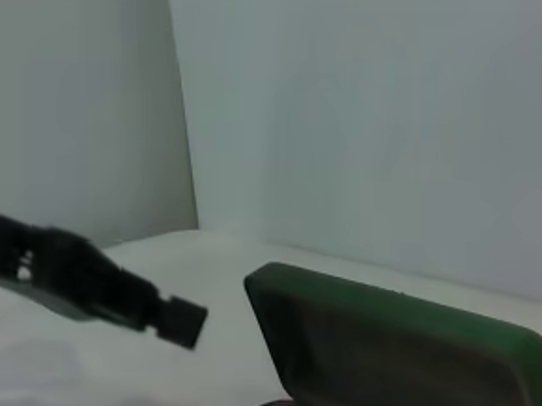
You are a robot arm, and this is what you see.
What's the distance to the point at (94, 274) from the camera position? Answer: 16.5 in.
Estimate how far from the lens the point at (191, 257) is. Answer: 33.8 in.
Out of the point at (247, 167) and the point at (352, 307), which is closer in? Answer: The point at (352, 307).
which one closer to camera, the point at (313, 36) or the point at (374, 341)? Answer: The point at (374, 341).
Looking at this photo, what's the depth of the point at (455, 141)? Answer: 27.5 in.
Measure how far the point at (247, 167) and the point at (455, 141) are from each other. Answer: 9.1 in.
